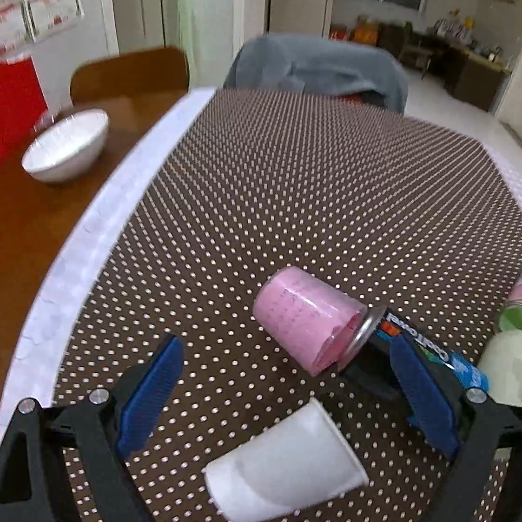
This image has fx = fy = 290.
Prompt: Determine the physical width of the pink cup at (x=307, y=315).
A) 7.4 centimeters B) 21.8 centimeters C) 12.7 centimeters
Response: A) 7.4 centimeters

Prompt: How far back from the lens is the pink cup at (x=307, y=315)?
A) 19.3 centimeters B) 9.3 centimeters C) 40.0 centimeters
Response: A) 19.3 centimeters

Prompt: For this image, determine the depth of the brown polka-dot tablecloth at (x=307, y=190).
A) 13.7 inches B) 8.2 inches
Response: A) 13.7 inches

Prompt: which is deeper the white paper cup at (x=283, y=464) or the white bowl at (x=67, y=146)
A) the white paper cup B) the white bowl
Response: B) the white bowl

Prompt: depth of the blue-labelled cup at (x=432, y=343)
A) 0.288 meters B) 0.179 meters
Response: B) 0.179 meters

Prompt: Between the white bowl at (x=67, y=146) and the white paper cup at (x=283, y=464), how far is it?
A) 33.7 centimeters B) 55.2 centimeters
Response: B) 55.2 centimeters

